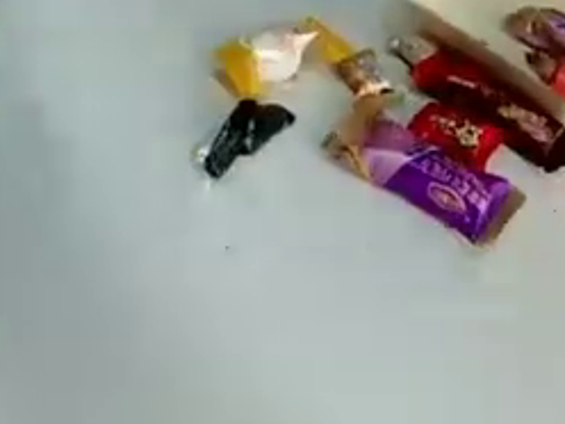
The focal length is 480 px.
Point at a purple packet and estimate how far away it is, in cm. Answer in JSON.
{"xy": [472, 201], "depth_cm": 18.8}
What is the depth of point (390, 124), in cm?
21.3
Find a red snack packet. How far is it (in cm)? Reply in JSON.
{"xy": [468, 137], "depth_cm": 20.8}
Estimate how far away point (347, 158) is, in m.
0.214
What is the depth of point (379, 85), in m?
0.236
